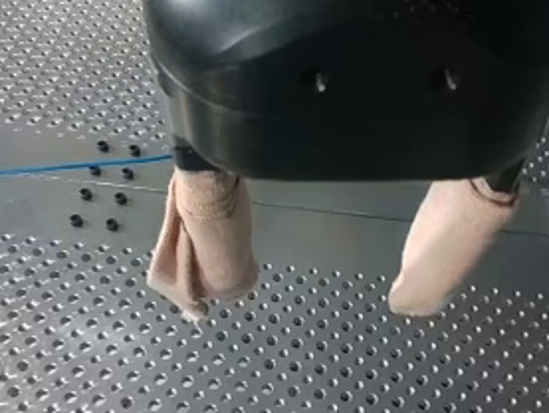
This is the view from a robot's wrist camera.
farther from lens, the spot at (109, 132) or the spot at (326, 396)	The spot at (109, 132).
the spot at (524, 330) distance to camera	49.5 cm.
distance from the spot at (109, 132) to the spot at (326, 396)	33.3 cm.
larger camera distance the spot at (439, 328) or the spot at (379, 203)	The spot at (379, 203).
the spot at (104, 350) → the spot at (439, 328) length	26.8 cm.
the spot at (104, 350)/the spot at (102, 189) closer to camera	The spot at (104, 350).
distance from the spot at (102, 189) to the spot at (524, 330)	39.0 cm.
